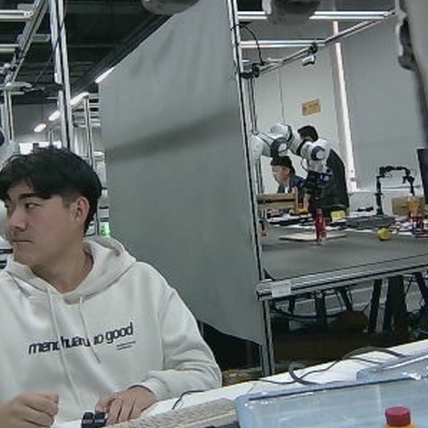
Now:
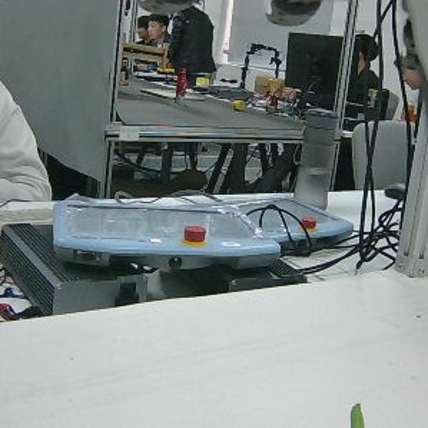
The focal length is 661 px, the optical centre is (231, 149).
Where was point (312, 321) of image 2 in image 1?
out of view
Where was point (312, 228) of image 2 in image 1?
out of view
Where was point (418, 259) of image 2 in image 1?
out of view
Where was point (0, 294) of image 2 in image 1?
out of view
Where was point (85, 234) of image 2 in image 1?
out of view
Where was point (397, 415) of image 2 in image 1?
out of view
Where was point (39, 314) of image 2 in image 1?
out of view
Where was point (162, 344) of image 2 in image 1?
out of view
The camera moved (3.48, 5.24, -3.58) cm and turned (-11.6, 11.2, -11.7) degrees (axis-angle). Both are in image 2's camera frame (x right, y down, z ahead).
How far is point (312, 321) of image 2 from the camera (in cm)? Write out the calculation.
Same point in image 1: out of view, so can't triangulate
Depth by eye ≈ 69.9 cm
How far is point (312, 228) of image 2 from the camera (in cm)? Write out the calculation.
Same point in image 1: out of view, so can't triangulate
Depth by eye ≈ 122.1 cm
